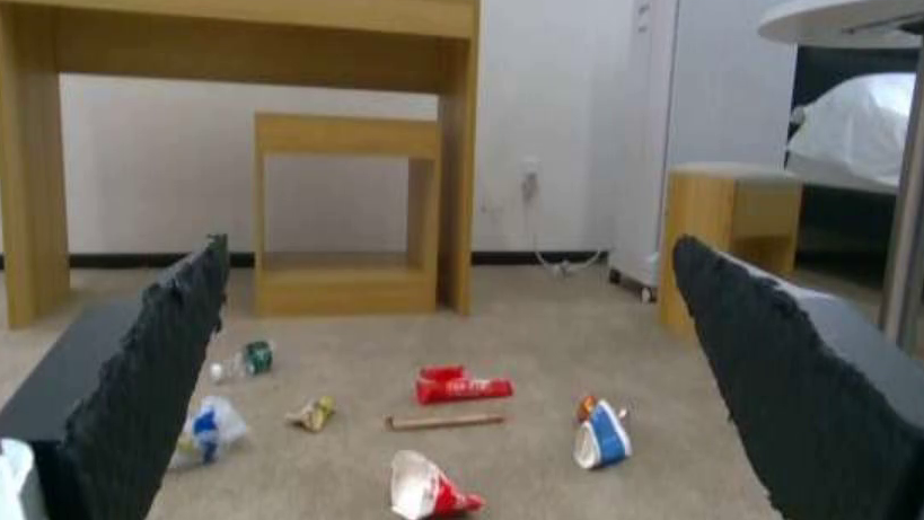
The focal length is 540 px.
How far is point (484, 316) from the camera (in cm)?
183.8
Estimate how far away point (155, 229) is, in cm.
217.5
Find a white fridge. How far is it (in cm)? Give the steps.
Location: (711, 84)
Edges: (626, 107), (787, 127)
Span in pixels = sqrt((787 - 626)^2 + (127 - 107)^2) = 162 px
True span: about 60.4 cm
Depth = focal length * true span / span in pixels = 540 * 60.4 / 162 = 201.3 cm
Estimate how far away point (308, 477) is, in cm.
96.8
